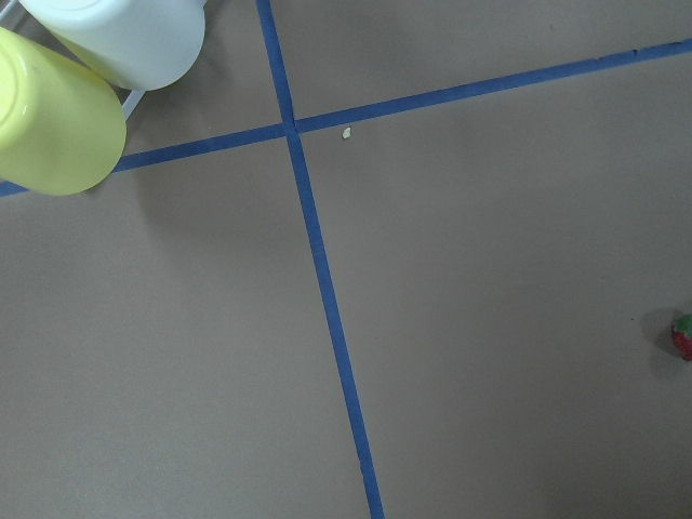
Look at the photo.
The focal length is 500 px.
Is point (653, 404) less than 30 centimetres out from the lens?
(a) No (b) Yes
a
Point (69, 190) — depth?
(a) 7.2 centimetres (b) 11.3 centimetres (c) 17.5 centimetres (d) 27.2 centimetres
d
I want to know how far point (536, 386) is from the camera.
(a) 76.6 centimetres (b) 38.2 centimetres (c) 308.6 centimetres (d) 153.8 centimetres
b
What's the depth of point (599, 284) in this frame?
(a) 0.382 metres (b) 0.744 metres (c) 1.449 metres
a
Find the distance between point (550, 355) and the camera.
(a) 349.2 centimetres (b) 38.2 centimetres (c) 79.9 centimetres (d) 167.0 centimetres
b
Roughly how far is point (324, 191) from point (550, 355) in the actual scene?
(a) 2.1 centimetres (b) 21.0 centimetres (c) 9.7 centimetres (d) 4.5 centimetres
b
